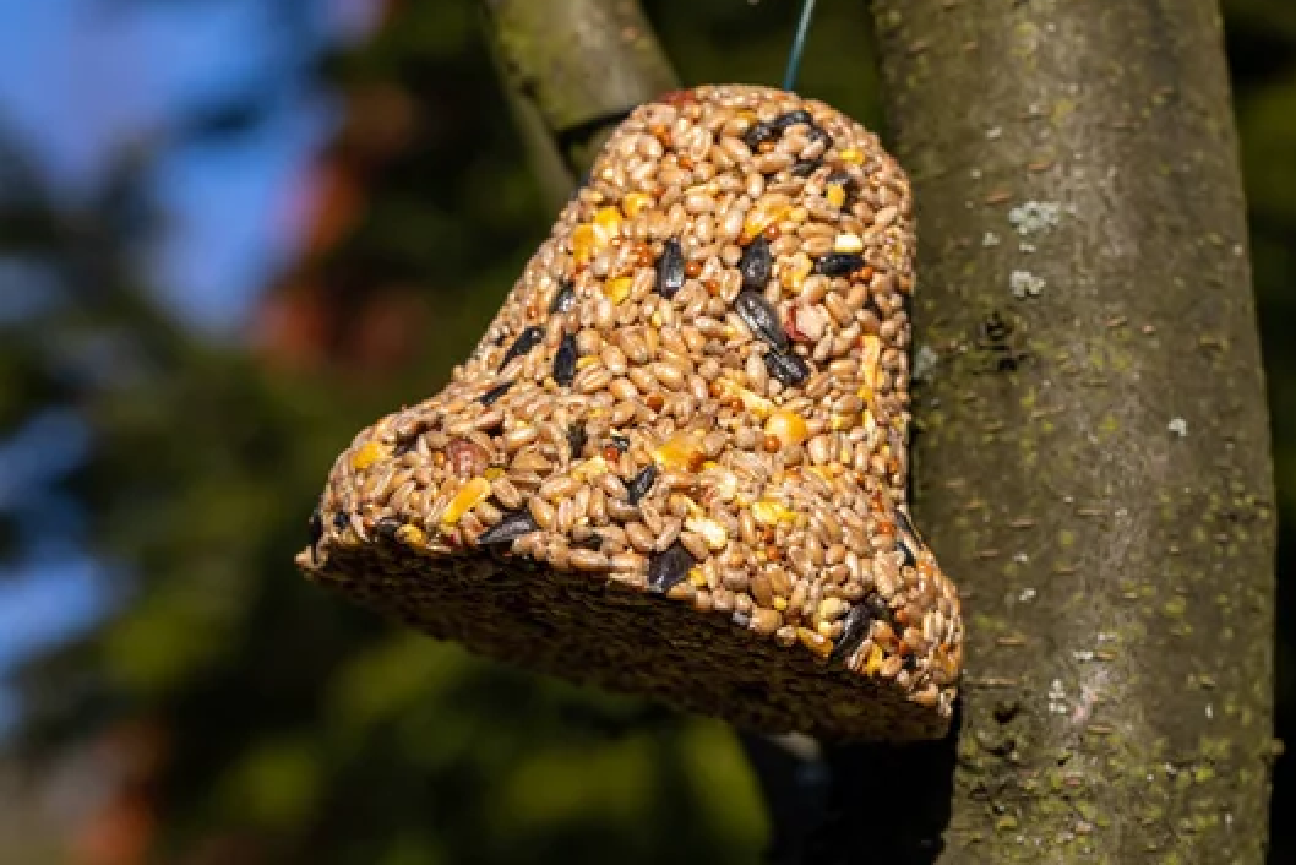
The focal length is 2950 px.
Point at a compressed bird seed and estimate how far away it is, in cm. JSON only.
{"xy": [679, 439], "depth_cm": 46.9}
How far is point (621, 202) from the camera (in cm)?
51.0
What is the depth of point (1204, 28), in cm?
55.1
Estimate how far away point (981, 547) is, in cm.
52.1
